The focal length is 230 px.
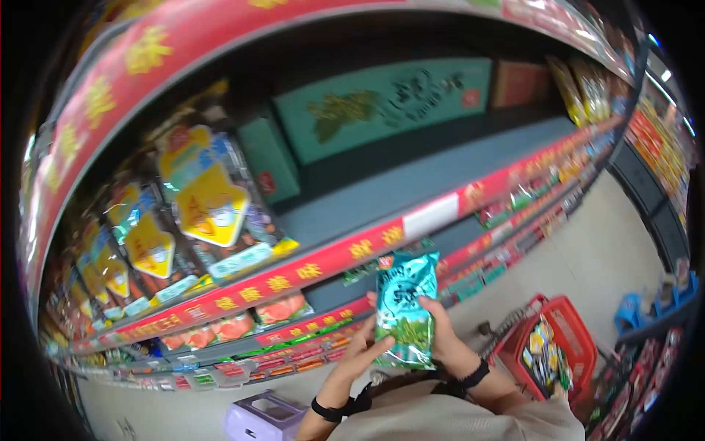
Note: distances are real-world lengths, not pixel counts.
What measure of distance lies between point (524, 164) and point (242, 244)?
16.23 inches

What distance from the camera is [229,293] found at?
23.0 cm

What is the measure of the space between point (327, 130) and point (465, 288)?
109.8cm

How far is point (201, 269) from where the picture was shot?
8.33 inches

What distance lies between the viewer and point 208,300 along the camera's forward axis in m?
0.228

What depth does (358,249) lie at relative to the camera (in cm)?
25.7

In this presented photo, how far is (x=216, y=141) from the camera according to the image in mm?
169

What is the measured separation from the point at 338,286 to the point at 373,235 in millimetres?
254

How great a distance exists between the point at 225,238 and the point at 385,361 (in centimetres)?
28.1

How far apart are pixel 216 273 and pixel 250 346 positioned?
0.323m

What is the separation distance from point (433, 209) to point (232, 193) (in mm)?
222

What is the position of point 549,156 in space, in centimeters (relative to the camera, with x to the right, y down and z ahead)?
(35.7, -12.1, 30.2)

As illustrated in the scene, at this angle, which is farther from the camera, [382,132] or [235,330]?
[235,330]

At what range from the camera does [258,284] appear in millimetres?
238

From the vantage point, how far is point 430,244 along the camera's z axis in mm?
480

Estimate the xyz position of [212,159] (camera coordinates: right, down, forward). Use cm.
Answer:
(-13.7, -5.7, 17.2)

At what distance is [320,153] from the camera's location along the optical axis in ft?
1.043

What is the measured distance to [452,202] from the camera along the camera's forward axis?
0.267 meters

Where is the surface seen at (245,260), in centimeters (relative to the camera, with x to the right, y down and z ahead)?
(-12.5, 4.4, 22.0)
